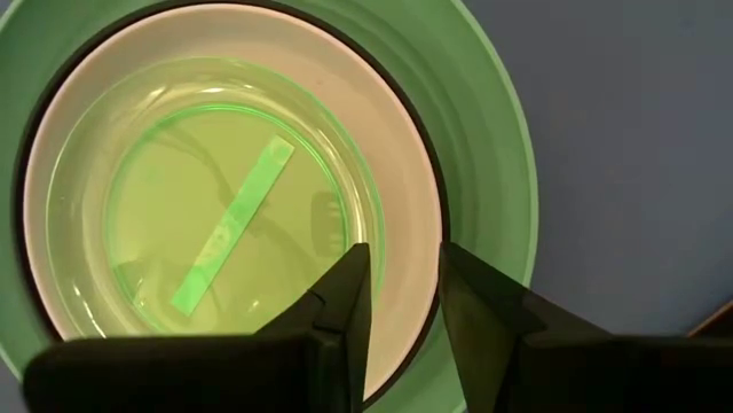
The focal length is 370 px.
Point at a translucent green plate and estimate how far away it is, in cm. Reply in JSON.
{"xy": [229, 218], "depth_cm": 16.8}
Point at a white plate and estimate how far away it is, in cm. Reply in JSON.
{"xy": [408, 172], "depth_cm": 14.8}
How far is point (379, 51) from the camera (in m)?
0.153
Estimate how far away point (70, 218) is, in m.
0.169
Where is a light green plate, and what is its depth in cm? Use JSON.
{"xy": [487, 115], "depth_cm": 14.1}
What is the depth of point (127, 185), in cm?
17.0
